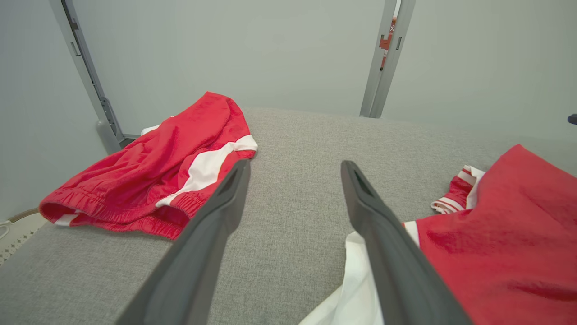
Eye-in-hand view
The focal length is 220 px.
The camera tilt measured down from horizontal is 39°.
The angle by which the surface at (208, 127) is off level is 1°.
